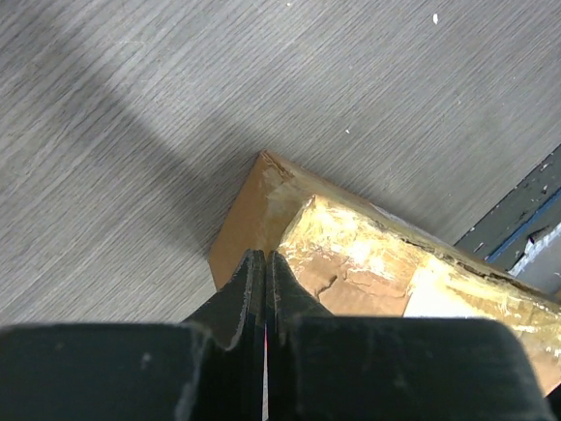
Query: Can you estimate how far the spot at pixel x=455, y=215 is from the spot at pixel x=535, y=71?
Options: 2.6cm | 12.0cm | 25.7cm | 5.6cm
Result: 12.0cm
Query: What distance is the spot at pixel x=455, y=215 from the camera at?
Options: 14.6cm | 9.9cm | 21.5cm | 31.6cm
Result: 31.6cm
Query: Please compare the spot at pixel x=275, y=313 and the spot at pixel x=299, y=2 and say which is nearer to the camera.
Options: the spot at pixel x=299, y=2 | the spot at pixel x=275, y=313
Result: the spot at pixel x=275, y=313
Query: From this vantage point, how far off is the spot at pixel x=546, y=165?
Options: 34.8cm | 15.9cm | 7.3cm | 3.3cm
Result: 34.8cm
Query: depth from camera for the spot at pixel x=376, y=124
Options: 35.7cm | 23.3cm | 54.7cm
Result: 23.3cm
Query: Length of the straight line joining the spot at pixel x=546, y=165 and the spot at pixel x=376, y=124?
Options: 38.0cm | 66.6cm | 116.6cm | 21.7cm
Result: 21.7cm
